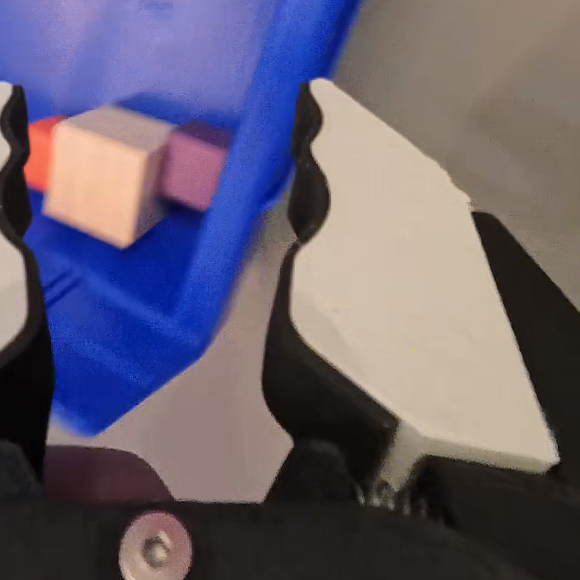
- I need to know: is the surface at (168, 188) over 10 centimeters from the camera? Format: JSON
- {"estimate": true}
- So how far is the surface at (203, 322) from the surface at (337, 263), in centimeters? Format: JSON
- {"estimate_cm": 13.6}
- Need depth of the surface at (346, 297) from the camera. In centimeters, please. Format: JSON
- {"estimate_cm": 8.2}
